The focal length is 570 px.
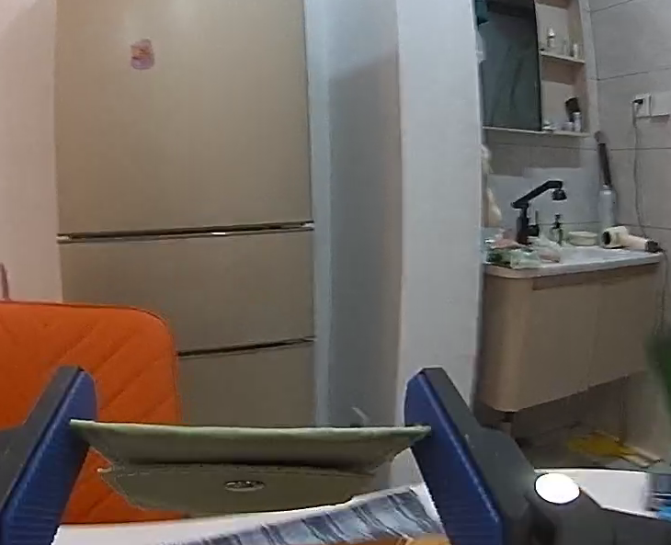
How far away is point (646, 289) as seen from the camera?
1735 mm

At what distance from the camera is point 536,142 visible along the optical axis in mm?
2011

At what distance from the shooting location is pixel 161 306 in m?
1.079

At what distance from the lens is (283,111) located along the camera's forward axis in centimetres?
112.4

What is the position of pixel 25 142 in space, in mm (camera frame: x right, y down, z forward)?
(-851, -353, 1362)

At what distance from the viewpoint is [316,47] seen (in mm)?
1661

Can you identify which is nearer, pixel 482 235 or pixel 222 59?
pixel 222 59

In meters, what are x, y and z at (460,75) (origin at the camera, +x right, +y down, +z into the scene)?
(0.332, -0.490, 1.357)

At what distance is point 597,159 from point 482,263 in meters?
1.085

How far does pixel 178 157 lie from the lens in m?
1.053

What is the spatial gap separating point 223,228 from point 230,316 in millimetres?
181

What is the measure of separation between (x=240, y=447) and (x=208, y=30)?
1093mm

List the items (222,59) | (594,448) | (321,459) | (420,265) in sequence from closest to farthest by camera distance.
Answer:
(321,459) < (222,59) < (420,265) < (594,448)

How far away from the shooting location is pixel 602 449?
2084 mm

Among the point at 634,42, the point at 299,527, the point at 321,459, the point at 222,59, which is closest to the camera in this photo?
the point at 321,459

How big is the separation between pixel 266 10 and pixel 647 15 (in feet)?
5.400

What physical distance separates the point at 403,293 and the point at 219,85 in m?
0.659

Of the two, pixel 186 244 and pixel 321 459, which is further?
pixel 186 244

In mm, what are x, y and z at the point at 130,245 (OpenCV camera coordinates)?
(-393, -49, 1039)

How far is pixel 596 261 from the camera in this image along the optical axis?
159.9 centimetres

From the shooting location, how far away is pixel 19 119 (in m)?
1.346

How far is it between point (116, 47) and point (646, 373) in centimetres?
207.0
